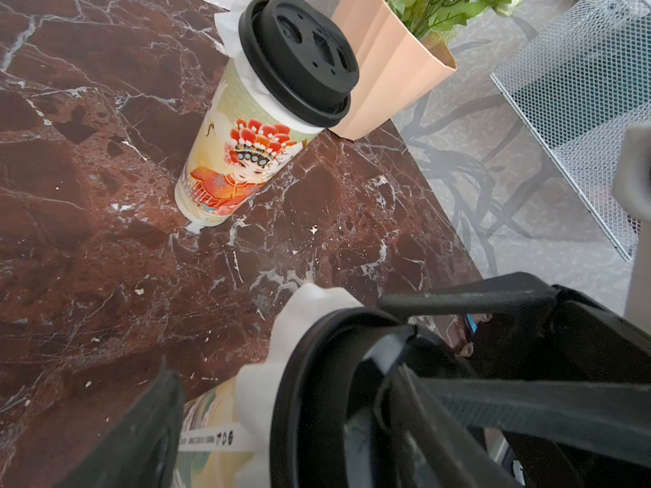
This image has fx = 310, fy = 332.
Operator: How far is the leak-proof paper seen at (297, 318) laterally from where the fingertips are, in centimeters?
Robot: right: 0.6
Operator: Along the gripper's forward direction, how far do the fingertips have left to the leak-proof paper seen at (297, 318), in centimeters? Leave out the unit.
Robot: 3.0
